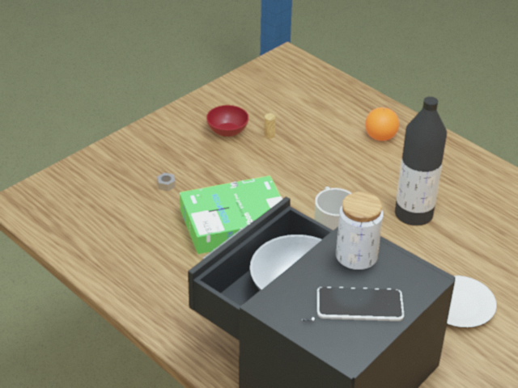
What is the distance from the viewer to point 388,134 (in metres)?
2.573

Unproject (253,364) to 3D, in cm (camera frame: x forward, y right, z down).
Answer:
(191.1, -0.9, 30.6)

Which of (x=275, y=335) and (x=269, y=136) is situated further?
(x=269, y=136)

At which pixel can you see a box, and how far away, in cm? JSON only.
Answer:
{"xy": [225, 209], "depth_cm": 232.5}

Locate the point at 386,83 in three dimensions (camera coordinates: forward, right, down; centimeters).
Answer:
(434.1, 52.0, -45.1)

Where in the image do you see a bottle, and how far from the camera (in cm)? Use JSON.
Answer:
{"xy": [421, 166], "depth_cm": 226.4}

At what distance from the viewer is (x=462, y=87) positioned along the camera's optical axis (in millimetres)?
4329

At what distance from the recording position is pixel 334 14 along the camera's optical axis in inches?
187.00

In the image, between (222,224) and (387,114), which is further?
(387,114)

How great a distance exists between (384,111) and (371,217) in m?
0.778

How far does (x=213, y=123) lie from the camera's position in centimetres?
263.2

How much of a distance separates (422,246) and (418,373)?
1.354 ft

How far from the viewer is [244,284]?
6.709 feet

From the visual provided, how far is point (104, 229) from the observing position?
234.7 centimetres

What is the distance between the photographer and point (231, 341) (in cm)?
210.2

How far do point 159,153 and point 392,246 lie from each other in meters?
0.783

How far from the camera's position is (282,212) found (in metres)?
2.089

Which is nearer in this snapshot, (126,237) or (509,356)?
(509,356)

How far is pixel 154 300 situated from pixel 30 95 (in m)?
2.244
